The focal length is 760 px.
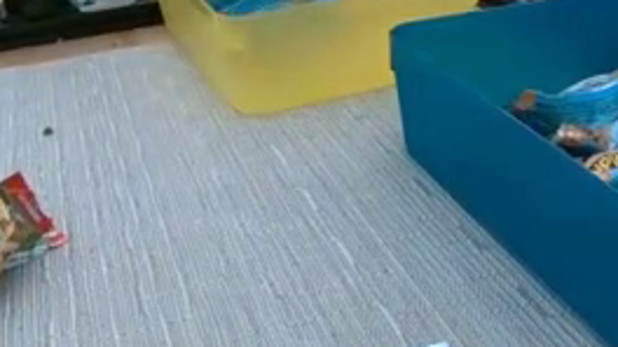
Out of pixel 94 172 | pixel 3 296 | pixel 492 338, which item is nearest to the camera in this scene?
pixel 492 338

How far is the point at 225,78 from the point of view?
0.517 metres

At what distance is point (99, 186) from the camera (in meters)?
0.435

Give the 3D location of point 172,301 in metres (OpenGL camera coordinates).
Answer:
(-0.060, -0.056, -0.330)

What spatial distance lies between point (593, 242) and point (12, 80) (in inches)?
18.77

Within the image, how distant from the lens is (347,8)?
0.498 metres

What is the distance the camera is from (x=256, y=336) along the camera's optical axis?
0.998ft

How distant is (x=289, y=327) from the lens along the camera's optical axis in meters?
0.309

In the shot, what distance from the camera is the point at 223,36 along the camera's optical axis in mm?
490

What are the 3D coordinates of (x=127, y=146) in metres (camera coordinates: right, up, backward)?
(-0.112, 0.015, -0.478)

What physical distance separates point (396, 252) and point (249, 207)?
0.291ft

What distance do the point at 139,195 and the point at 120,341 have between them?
0.411ft

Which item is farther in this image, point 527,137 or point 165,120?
point 165,120

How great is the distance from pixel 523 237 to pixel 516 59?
159mm

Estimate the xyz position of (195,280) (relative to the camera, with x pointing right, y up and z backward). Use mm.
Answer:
(-51, -49, -344)

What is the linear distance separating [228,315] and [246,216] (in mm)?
81

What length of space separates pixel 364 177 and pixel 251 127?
10.1 centimetres

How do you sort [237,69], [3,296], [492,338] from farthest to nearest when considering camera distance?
[237,69] > [3,296] > [492,338]

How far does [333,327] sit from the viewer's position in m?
0.306

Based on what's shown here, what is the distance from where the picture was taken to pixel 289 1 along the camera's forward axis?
637mm

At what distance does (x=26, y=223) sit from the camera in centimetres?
36.2

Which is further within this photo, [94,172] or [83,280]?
[94,172]

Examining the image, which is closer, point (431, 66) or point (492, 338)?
point (492, 338)
